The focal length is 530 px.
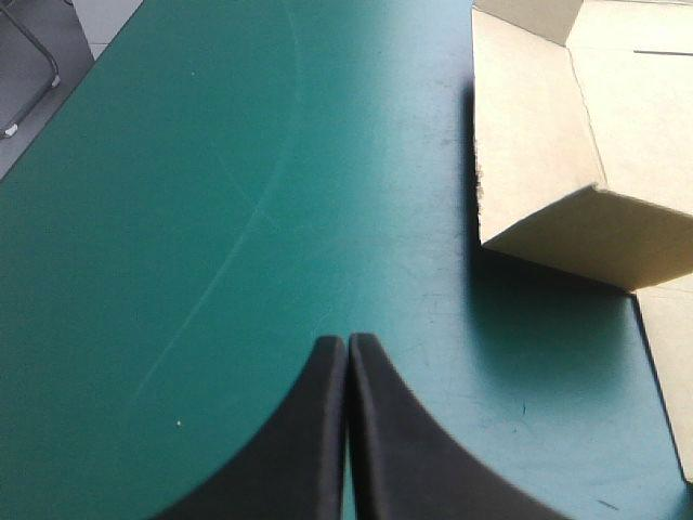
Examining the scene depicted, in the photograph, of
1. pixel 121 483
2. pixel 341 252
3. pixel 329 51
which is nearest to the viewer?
pixel 121 483

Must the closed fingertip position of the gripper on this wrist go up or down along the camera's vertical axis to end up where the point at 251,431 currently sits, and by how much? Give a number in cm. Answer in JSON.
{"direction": "down", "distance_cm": 6.4}

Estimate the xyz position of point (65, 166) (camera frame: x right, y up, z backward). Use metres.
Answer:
(-0.196, 0.048, -0.383)

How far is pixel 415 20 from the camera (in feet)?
1.68

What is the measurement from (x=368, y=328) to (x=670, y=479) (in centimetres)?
15.5

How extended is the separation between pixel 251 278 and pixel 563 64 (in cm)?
33.0

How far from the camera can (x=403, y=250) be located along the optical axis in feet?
1.09

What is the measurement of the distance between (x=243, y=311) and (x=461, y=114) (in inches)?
9.20

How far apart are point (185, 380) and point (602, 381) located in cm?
21.2

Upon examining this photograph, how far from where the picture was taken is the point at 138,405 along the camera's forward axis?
0.27 meters

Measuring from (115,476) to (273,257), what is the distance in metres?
0.14

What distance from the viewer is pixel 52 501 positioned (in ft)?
0.79

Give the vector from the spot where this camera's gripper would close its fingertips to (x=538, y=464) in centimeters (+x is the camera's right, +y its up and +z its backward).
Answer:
(8.9, -7.4, -12.8)

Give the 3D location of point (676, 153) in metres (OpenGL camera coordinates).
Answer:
(0.238, 0.057, -0.385)

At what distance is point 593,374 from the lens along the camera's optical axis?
0.28 meters

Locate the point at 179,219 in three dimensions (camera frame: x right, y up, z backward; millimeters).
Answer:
(-106, 9, -350)

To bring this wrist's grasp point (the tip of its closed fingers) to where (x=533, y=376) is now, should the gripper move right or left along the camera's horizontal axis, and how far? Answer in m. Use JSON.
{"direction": "right", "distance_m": 0.096}

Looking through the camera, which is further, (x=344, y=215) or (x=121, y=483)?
(x=344, y=215)

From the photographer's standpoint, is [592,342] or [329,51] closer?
[592,342]

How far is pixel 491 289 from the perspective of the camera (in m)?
0.31

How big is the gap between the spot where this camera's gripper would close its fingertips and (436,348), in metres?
0.18

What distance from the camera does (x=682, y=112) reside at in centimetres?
41.4

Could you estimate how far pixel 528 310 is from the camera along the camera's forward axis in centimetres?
30.2

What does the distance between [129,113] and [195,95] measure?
0.173 ft

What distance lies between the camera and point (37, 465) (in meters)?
0.25

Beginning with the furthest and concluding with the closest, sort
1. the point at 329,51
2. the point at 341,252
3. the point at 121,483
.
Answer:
the point at 329,51 → the point at 341,252 → the point at 121,483

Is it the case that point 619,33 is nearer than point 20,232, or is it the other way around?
point 20,232
